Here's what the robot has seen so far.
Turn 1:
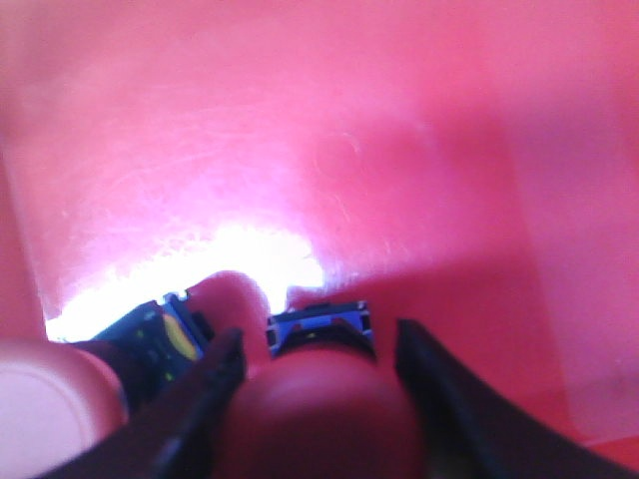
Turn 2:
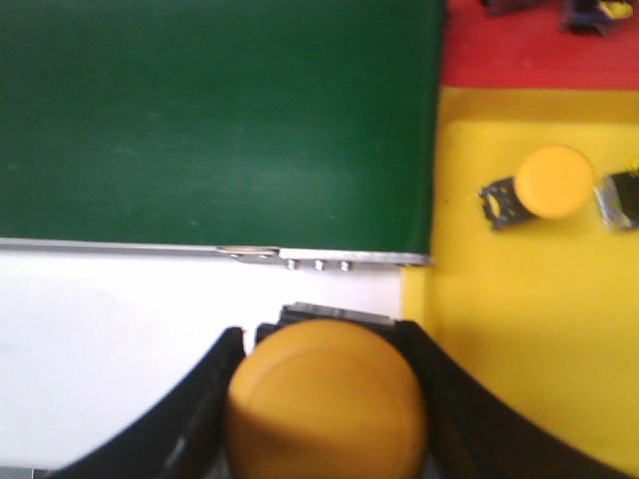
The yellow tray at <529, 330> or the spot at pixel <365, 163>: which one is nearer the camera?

the spot at pixel <365, 163>

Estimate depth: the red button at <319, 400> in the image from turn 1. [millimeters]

84 millimetres

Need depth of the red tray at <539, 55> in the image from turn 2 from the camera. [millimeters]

328 millimetres

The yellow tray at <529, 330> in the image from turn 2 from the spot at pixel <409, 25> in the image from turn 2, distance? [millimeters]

195 millimetres

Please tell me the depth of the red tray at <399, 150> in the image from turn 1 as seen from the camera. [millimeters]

160 millimetres

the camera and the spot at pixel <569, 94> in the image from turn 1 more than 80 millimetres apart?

yes

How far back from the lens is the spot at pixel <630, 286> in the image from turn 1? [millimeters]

154 millimetres

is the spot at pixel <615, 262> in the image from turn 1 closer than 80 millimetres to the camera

no

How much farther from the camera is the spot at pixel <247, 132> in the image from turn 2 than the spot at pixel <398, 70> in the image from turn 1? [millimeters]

102 millimetres

